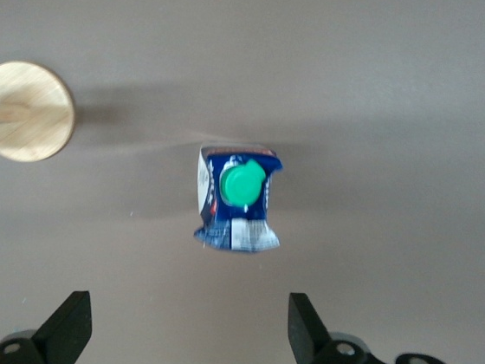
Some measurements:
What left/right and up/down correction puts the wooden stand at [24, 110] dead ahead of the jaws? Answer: left by 21.8cm, then up by 13.2cm
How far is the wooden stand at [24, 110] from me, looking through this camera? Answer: 40.9cm
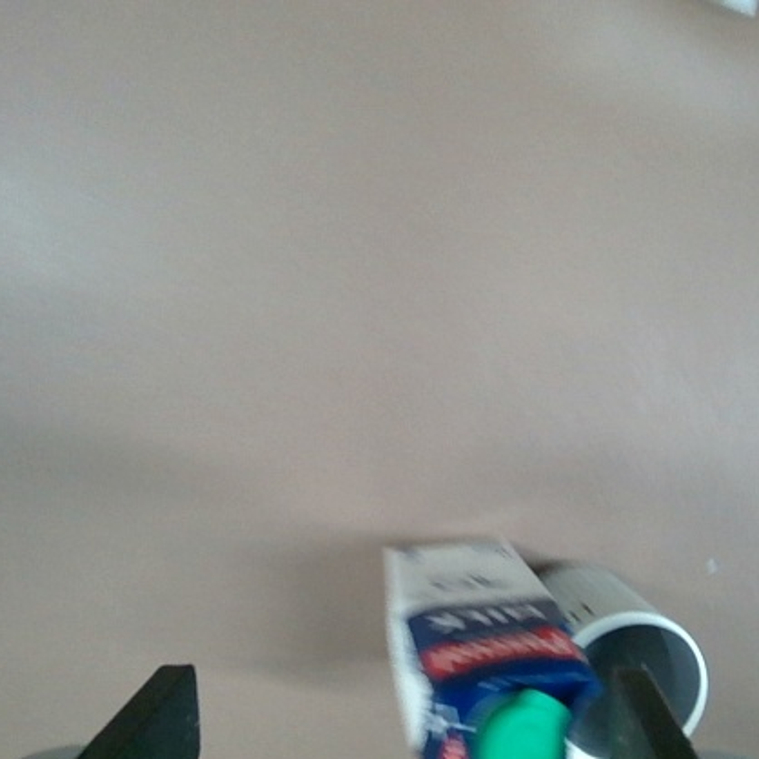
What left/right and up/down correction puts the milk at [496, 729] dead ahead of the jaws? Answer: right by 2.7cm, then down by 4.2cm
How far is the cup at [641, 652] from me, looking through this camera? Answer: 39.9cm
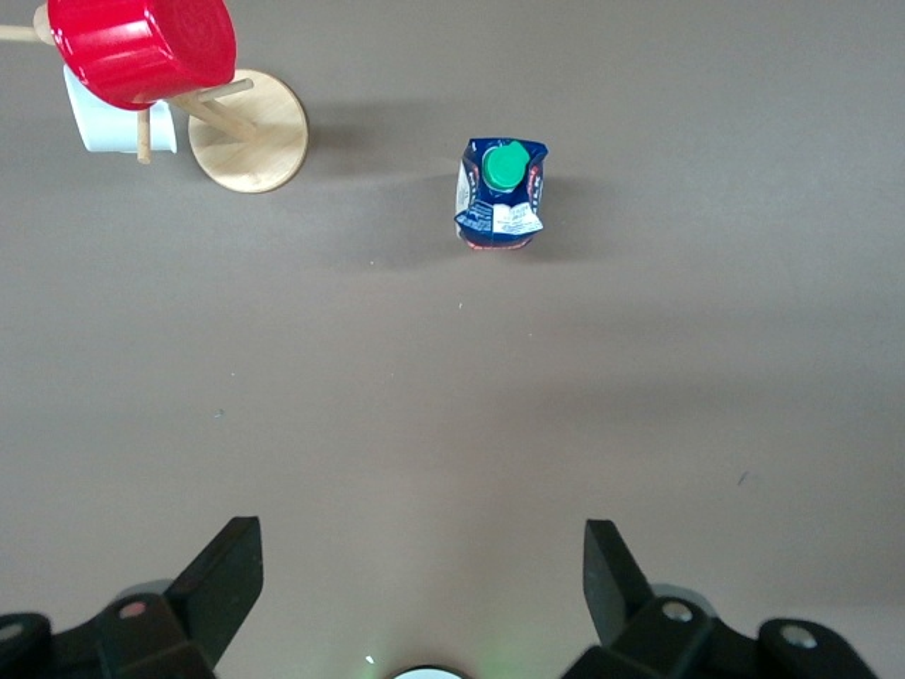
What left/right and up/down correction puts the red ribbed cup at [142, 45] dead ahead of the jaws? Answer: left by 15.8cm, then up by 21.0cm
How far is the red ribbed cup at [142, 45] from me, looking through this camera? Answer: 29.0cm
